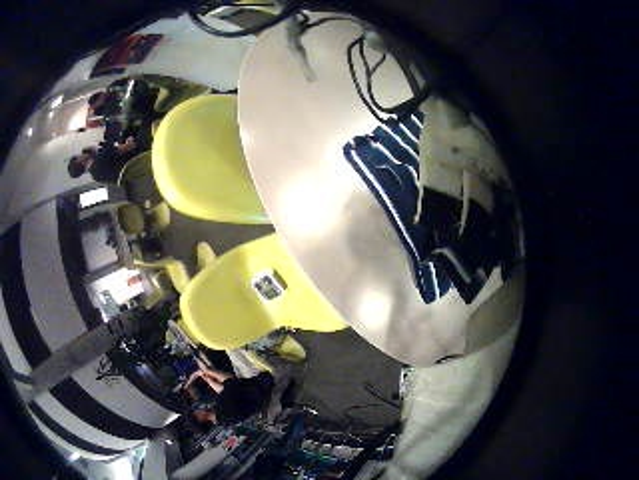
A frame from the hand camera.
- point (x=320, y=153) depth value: 16.6 cm
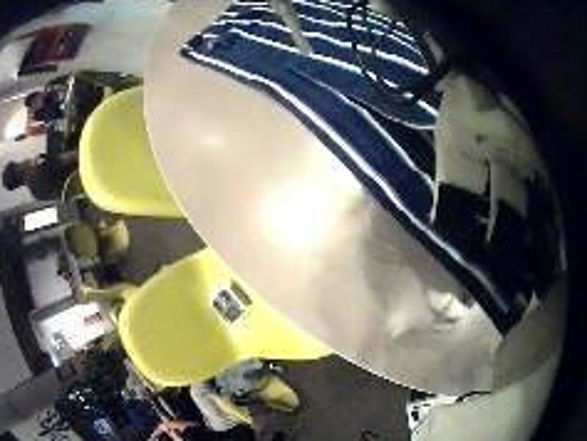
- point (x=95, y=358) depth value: 128.8 cm
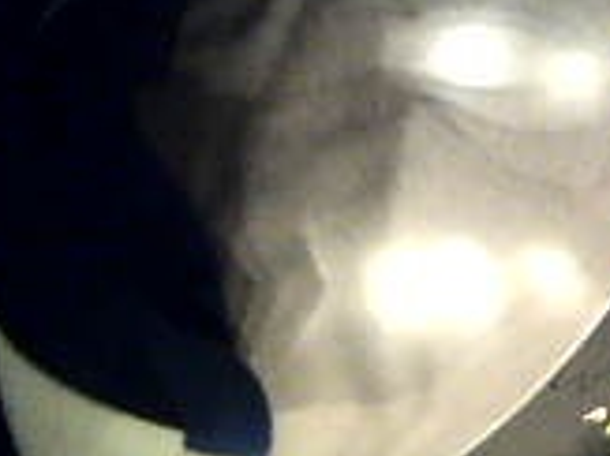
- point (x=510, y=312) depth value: 6.1 cm
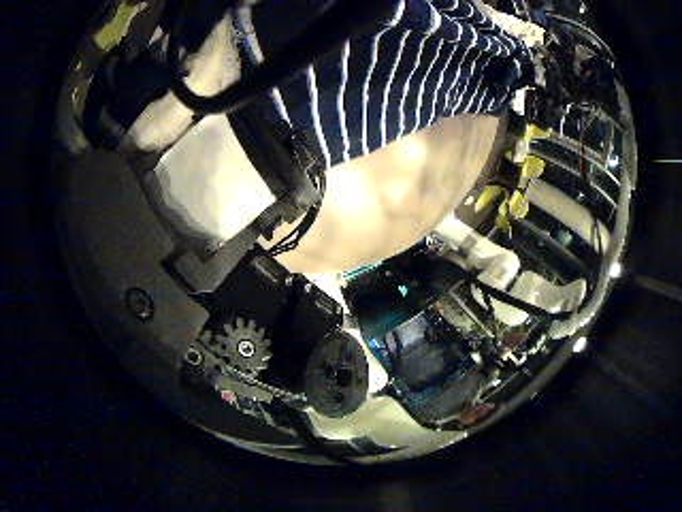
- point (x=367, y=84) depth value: 18.2 cm
